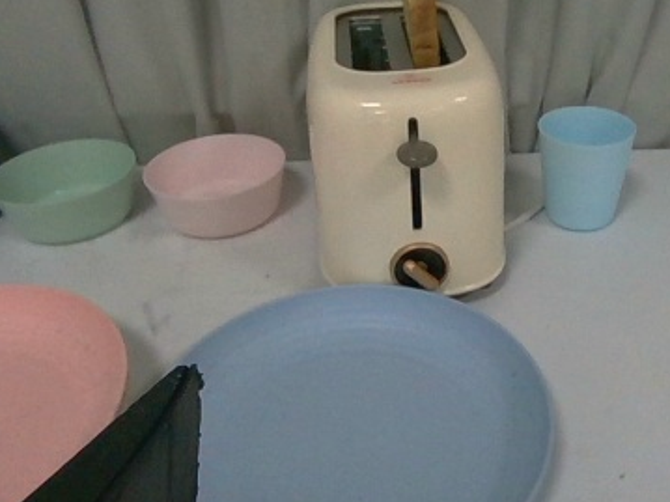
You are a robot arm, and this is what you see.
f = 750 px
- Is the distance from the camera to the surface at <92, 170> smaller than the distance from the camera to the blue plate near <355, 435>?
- no
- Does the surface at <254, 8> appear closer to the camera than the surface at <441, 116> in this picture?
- no
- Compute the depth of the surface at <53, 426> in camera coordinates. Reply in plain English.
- The camera depth at the surface at <53, 426> is 45.9 cm.
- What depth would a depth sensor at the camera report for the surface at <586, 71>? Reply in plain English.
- The surface at <586, 71> sits 64.0 cm from the camera.
